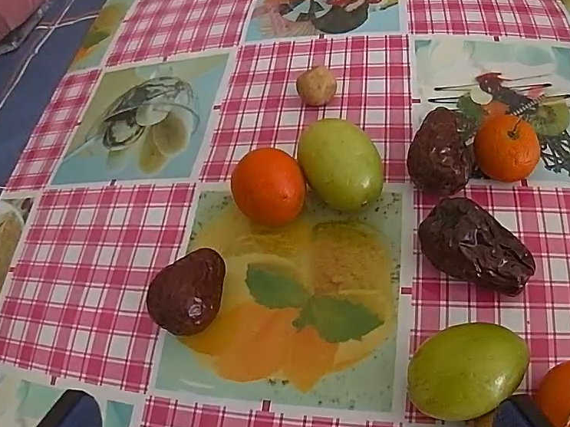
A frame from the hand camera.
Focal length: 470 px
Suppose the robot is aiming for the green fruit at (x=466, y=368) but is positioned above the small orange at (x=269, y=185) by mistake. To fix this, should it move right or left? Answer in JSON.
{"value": "right"}
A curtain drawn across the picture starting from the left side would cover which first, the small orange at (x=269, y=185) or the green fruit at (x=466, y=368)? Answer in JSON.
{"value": "the small orange"}
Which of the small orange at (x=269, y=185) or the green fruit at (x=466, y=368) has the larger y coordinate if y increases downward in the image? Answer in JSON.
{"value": "the green fruit"}
